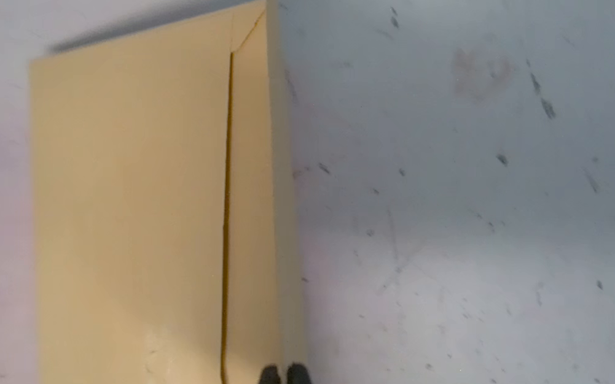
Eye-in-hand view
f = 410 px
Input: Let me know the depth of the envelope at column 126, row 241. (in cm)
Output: 15.6 centimetres
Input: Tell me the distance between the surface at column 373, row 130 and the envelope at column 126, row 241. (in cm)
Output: 11.3 centimetres
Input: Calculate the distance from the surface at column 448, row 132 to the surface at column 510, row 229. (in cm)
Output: 4.8 centimetres
